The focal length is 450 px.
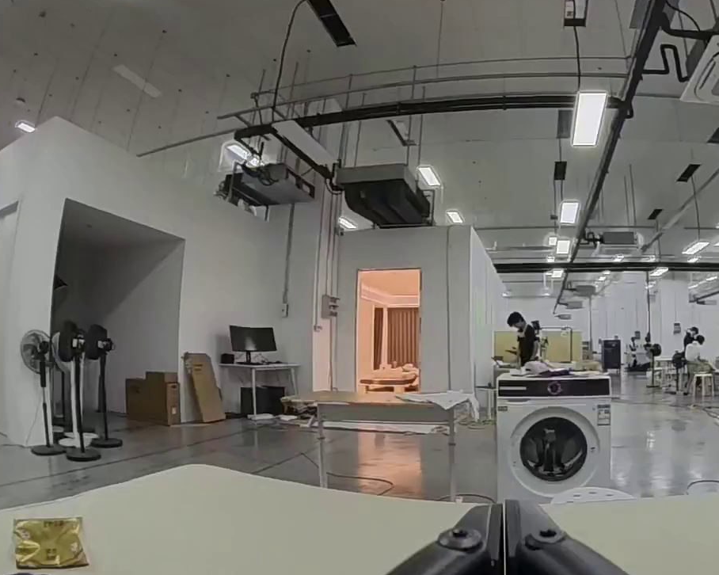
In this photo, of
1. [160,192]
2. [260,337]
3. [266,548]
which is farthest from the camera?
[260,337]

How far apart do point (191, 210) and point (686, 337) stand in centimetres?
854.3

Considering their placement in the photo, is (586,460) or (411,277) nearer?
(586,460)

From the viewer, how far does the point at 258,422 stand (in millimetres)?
6075

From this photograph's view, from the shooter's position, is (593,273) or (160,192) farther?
(593,273)

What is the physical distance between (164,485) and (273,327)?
20.794 feet

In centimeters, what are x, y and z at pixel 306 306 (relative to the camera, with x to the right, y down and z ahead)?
(-88.2, 30.7, 743.8)

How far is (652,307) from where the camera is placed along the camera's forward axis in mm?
7163

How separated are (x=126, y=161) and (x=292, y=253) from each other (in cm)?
327.5

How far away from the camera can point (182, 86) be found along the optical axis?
7.461 metres

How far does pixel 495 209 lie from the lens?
892.9 cm

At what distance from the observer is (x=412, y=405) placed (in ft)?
7.190

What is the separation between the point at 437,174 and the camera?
9.386m

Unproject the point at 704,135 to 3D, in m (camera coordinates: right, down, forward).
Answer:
(6.484, -3.202, 6.659)

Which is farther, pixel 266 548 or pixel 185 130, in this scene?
pixel 185 130

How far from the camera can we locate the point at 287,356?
7.365m

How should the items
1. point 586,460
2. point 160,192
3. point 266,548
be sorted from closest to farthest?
point 266,548 < point 586,460 < point 160,192

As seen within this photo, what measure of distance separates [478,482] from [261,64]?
22.387 feet

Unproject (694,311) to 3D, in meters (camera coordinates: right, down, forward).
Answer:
(6.278, 0.414, 6.859)

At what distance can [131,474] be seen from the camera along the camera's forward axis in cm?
318.4

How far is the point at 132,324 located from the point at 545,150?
8.263m

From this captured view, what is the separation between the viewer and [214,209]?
6.542m

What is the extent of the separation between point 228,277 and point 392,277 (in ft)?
9.590
